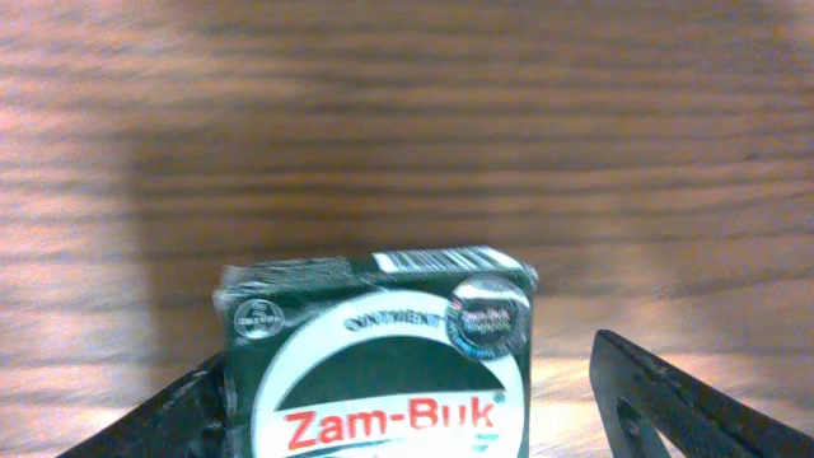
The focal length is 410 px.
Query: Within 0.6 inches, is the end effector aimed at the barcode?
Result: no
Query: How would the gripper need to translate, in its own coordinates, for its tips to touch the dark green ointment box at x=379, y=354, in inches?
Result: left: 0.2 inches / up: 0.6 inches / back: 0.3 inches
Query: How far forward, along the gripper's axis, is the barcode from the tips of the jaws, in inches?
Result: 0.4 inches
